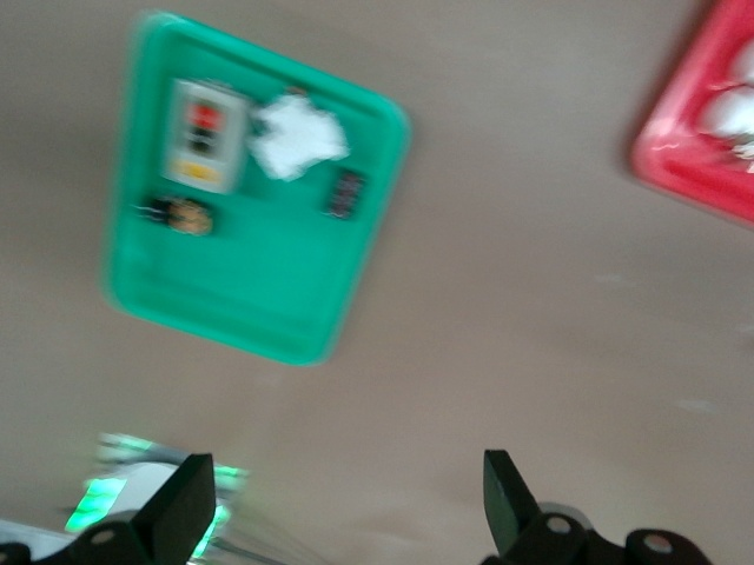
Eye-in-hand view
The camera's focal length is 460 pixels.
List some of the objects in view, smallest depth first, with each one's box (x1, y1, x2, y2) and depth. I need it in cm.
1. white electrical switch box: [163, 80, 250, 193]; 43.4 cm
2. crumpled white paper: [250, 94, 350, 181]; 44.5 cm
3. red plastic tray: [633, 0, 754, 221]; 47.1 cm
4. small black electronic component: [326, 171, 364, 219]; 47.5 cm
5. small black electronic component: [140, 197, 213, 235]; 49.0 cm
6. green plastic tray: [106, 13, 409, 365]; 54.7 cm

